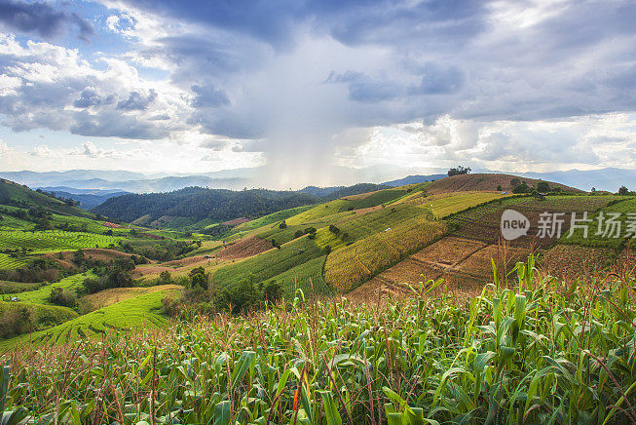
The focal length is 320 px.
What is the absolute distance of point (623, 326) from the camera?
2.80 m

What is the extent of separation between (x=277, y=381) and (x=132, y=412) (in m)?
1.53

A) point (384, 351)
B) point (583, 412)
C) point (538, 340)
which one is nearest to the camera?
point (583, 412)

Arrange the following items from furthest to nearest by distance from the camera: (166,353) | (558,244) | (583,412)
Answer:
(558,244)
(166,353)
(583,412)

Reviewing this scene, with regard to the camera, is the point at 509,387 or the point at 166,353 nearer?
the point at 509,387

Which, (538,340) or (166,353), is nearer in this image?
(538,340)

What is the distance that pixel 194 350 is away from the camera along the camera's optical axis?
17.2 ft

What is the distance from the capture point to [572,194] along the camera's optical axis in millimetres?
76911

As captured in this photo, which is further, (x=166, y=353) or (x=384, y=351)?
(x=166, y=353)

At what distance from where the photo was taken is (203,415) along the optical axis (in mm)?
2922

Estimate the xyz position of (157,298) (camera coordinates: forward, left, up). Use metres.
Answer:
(68.24, 34.12, -18.70)

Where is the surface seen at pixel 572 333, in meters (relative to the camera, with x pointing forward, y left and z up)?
(2.84, -2.36, -1.14)

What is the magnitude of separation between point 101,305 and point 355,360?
91804 mm

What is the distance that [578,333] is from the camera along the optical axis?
10.6 ft

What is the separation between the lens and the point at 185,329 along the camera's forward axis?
8.82m

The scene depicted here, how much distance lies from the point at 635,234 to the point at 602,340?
209 feet

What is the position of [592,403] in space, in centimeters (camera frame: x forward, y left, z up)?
(262, -238, -166)

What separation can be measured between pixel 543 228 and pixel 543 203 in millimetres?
15036

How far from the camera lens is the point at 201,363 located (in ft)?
14.3

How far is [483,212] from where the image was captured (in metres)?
70.9

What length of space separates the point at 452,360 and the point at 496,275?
1.98m

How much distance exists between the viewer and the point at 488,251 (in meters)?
52.3

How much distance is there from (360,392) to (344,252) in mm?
69172
